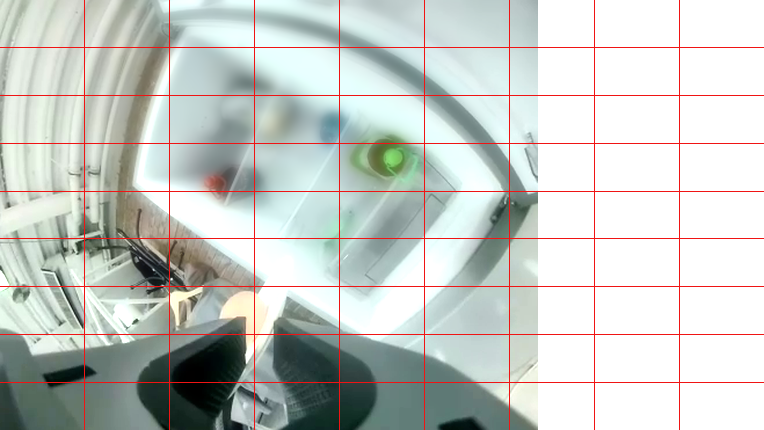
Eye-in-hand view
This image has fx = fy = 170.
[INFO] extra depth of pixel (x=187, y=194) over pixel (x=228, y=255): 9 cm
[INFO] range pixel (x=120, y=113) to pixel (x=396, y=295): 194 cm
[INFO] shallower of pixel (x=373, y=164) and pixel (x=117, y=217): Pixel (x=373, y=164)
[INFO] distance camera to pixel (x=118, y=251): 159 cm
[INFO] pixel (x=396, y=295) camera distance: 33 cm
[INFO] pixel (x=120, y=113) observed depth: 106 cm
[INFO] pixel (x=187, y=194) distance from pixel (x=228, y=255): 24 cm
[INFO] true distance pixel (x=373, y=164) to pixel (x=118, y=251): 235 cm
